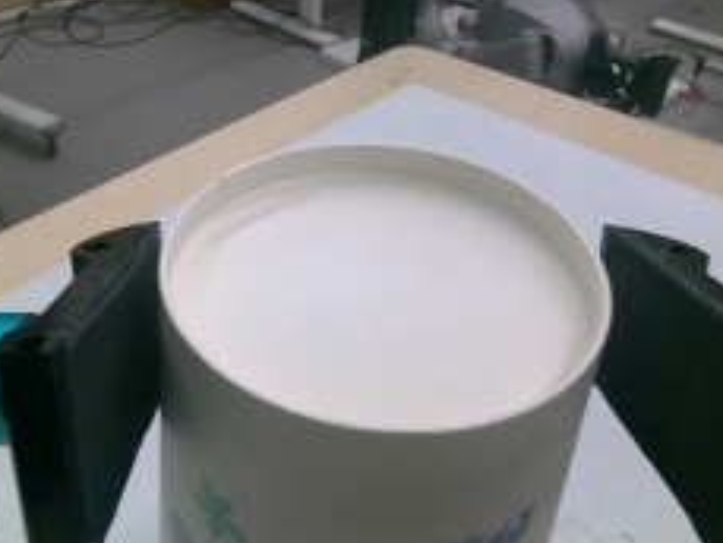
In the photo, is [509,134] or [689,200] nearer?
[689,200]

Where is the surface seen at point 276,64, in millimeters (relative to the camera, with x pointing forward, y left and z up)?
(2095, 265, 638)

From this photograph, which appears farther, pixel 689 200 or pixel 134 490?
pixel 689 200

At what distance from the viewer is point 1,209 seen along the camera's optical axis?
1.392m

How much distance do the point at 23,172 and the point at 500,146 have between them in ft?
4.554

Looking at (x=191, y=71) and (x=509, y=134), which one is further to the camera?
(x=191, y=71)

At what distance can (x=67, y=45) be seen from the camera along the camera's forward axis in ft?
6.865

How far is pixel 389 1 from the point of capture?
1.301 m

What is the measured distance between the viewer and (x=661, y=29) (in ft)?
8.251

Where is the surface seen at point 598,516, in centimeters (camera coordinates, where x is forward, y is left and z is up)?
(26.1, -8.8, -9.1)

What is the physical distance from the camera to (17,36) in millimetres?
2119

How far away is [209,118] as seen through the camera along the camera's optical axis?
1.796 meters

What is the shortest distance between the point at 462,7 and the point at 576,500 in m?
2.434

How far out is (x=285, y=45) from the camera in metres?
2.216

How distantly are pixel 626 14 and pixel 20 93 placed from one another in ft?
7.203

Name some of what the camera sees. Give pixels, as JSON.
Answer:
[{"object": "top cup", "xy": [367, 408]}]

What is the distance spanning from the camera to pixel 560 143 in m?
0.487

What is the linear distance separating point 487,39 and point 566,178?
1631 mm
